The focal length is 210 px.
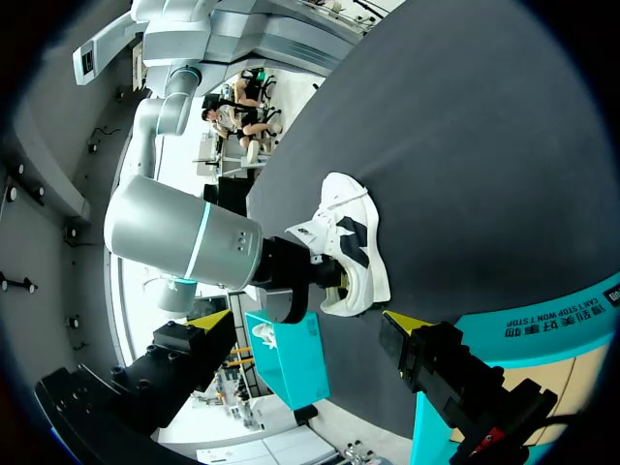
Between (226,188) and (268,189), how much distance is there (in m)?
1.388

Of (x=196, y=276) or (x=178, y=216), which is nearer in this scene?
(x=178, y=216)

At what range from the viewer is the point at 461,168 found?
0.224 m

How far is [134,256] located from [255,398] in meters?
3.025

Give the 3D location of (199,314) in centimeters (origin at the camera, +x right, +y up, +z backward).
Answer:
(-148.5, -104.7, -236.8)

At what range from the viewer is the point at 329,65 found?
0.632m

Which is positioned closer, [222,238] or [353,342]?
[222,238]

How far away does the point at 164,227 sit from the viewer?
0.166 meters

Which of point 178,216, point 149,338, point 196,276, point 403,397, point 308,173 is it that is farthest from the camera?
point 149,338

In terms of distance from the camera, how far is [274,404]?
85.62 inches

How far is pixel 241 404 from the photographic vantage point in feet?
7.516

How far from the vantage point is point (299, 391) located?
473 mm

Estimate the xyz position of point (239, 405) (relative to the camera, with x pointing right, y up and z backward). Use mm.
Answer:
(-1082, -2661, -2293)

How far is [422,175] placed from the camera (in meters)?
0.285

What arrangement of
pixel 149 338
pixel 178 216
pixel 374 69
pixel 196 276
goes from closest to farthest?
pixel 178 216, pixel 196 276, pixel 374 69, pixel 149 338

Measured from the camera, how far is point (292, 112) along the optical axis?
7.808 ft

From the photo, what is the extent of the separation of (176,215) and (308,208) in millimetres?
446

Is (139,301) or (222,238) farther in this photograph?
(139,301)

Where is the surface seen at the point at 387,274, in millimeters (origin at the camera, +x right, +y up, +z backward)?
(148, -70, -360)

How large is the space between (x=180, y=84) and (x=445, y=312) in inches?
35.66

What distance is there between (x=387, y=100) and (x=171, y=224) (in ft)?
1.385

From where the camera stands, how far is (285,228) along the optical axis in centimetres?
74.2

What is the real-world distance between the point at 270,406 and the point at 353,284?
301.1 centimetres
